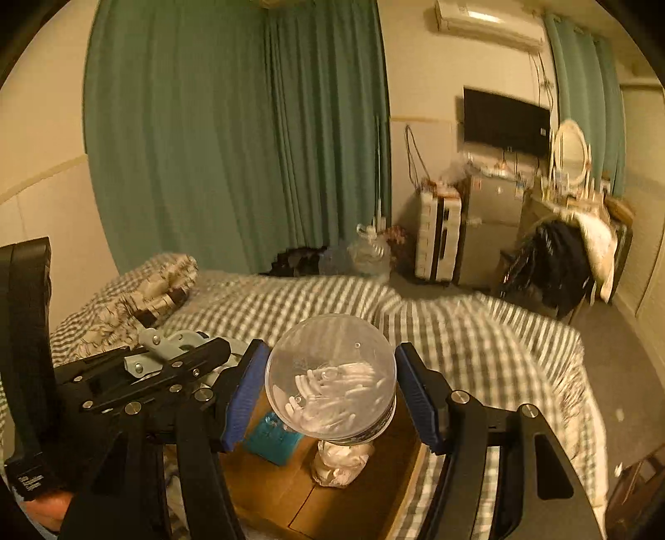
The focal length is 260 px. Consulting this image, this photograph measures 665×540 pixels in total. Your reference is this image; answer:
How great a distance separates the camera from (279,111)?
1771 millimetres

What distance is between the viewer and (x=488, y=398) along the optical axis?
0.771 ft

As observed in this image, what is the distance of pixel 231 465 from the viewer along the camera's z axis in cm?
24.3

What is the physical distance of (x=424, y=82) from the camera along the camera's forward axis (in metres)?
1.40

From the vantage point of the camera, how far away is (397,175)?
1850 millimetres

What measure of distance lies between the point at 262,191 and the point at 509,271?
1718 mm

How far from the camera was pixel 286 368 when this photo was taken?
112mm

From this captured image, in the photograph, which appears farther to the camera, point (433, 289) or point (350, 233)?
point (350, 233)

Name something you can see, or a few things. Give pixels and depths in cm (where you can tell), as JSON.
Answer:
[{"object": "cardboard box", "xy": [365, 490], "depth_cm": 21.1}, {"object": "clear plastic cup", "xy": [331, 378]}]

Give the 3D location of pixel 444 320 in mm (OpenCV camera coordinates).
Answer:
(157, 59, 332)

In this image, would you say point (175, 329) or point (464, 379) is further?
point (175, 329)

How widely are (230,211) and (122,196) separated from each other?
30.32 inches

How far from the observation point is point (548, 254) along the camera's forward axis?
76.3cm

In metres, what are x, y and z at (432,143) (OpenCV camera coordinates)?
(0.749, -1.004, 1.615)

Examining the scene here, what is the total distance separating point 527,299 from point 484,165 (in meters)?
1.07

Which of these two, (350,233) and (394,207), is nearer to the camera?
(394,207)

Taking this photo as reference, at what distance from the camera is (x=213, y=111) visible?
3.770ft

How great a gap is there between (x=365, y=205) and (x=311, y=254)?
2.082 ft
